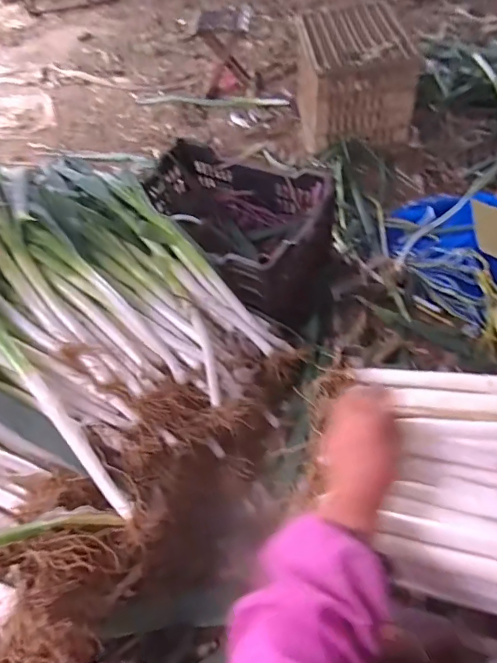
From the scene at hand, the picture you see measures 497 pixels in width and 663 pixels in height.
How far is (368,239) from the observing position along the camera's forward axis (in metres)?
1.22

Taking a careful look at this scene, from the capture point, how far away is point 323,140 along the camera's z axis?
1469 millimetres

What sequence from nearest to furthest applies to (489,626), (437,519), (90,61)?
(437,519)
(489,626)
(90,61)

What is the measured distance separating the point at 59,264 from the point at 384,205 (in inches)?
37.28

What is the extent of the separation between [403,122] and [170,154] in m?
0.81

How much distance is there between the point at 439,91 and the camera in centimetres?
164.5

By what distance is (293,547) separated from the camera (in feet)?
1.18

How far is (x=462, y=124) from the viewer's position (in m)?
1.55

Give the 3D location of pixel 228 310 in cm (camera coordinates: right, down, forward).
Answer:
(-4.2, -4.4, 89.7)

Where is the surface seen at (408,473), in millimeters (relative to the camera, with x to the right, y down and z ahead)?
(197, 175, 539)

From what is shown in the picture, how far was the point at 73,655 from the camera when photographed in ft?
2.10

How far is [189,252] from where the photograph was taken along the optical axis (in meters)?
0.90

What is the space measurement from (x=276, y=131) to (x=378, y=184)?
1.533 ft

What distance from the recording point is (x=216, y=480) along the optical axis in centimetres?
81.9

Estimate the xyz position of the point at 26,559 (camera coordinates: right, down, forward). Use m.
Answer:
(-0.274, 0.282, 0.549)

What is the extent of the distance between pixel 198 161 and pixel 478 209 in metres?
0.76

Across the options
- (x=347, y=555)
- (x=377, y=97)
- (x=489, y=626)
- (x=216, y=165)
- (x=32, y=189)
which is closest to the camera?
(x=347, y=555)

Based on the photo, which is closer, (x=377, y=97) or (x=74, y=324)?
(x=74, y=324)

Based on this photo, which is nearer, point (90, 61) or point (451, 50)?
point (451, 50)

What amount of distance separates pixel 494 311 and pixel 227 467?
27.08 inches

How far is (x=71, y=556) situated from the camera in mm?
579

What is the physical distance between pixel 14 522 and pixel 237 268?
576 millimetres

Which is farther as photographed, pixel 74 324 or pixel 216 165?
pixel 216 165
